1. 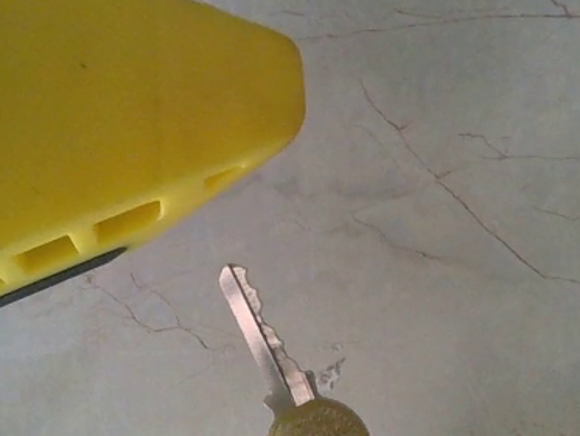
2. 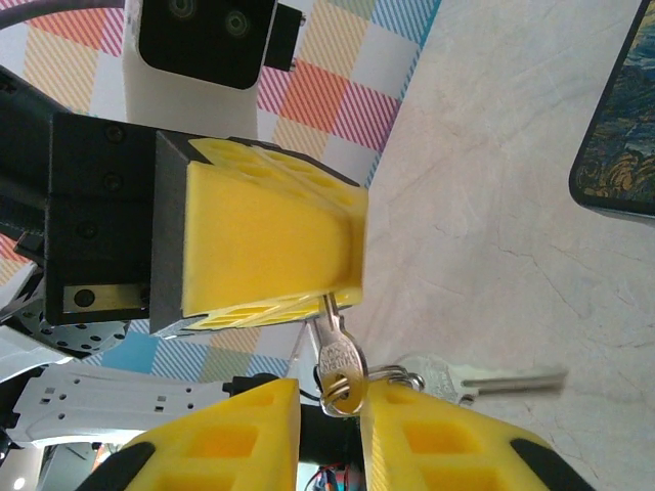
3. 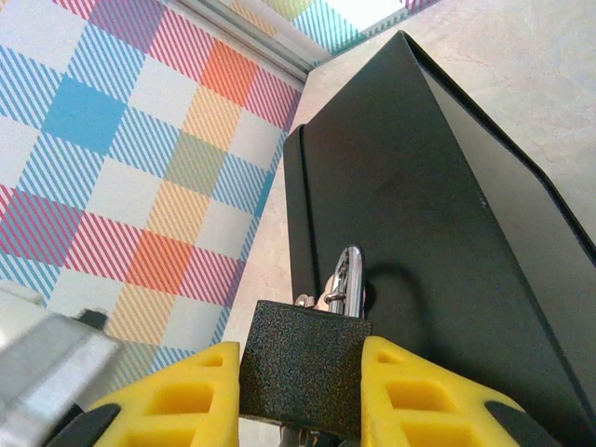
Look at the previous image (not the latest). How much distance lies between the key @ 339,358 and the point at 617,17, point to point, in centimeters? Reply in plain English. Around 31.7 cm, point to point.
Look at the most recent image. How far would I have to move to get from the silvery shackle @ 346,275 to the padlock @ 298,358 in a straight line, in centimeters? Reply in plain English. The distance is about 3.4 cm.
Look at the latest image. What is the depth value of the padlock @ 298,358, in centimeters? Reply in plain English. Close to 8.7 cm.
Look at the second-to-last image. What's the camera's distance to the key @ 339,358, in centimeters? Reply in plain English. It's 8.4 cm away.
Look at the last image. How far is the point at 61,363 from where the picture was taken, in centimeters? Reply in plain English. Somewhere near 9.9 cm.
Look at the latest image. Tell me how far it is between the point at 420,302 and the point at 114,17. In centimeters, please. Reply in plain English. approx 63.0 cm
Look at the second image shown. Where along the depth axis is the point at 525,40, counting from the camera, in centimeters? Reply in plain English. It's about 35.2 cm away.
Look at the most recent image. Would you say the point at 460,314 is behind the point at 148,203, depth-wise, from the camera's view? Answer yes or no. no
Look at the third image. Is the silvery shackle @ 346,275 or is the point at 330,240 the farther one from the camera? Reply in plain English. The farther one is the point at 330,240.
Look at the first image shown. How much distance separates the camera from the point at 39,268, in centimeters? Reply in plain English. Roughly 8.4 cm from the viewpoint.
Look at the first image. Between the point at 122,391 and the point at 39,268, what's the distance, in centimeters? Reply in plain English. That's roughly 10.6 cm.
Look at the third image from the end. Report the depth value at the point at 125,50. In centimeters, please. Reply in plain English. Maybe 8.3 cm.
